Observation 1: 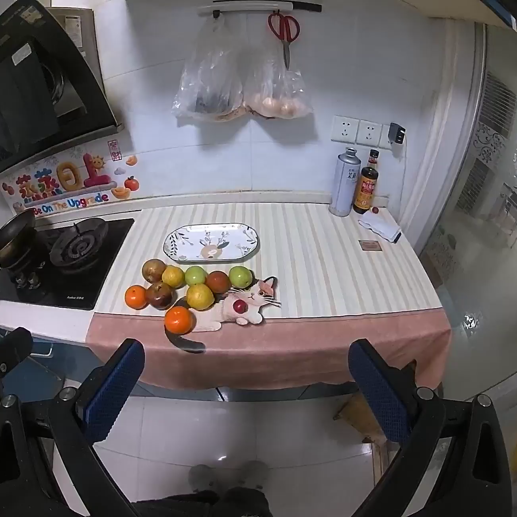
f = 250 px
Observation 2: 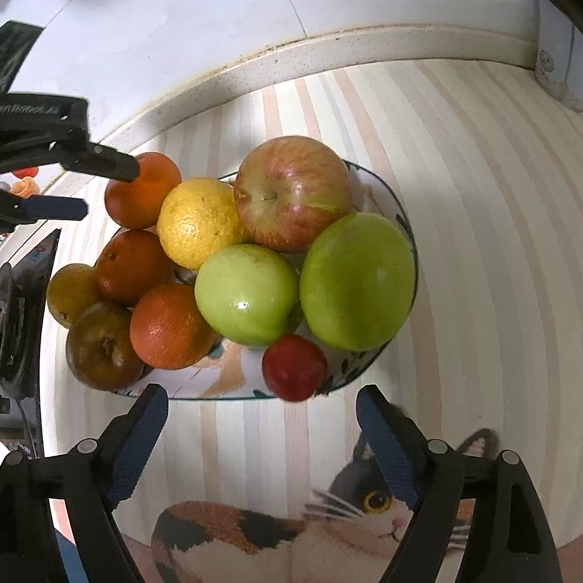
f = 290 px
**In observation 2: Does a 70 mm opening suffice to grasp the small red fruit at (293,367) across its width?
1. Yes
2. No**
1.

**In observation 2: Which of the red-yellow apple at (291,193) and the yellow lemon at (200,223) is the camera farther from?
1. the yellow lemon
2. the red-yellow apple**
1.

